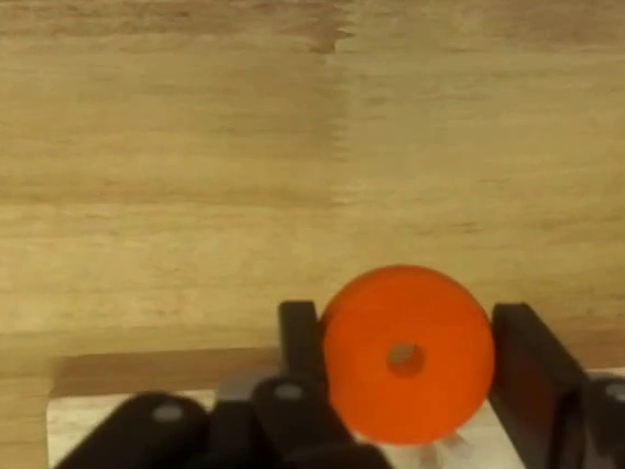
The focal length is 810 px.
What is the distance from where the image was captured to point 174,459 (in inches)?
4.22

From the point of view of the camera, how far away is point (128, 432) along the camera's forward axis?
112mm

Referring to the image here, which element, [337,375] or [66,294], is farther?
[66,294]

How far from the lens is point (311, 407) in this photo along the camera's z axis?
0.399 feet

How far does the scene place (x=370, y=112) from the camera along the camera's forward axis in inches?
9.32

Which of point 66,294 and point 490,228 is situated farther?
point 490,228

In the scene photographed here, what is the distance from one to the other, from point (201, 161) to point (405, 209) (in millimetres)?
61

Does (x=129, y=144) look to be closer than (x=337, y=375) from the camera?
No

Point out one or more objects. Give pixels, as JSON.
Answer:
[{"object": "orange ring", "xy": [405, 404]}]

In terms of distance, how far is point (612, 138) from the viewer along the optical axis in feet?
0.826

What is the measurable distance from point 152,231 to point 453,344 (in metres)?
0.099

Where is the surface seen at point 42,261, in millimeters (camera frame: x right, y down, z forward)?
(-75, 7, 220)

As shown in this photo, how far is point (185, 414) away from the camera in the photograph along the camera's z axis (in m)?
0.116

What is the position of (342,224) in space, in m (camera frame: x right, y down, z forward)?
(0.009, -0.003, 0.237)

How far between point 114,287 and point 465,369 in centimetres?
10.6

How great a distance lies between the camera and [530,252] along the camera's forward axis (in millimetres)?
249

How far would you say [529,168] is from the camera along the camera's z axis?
0.247m

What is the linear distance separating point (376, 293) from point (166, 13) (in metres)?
0.109
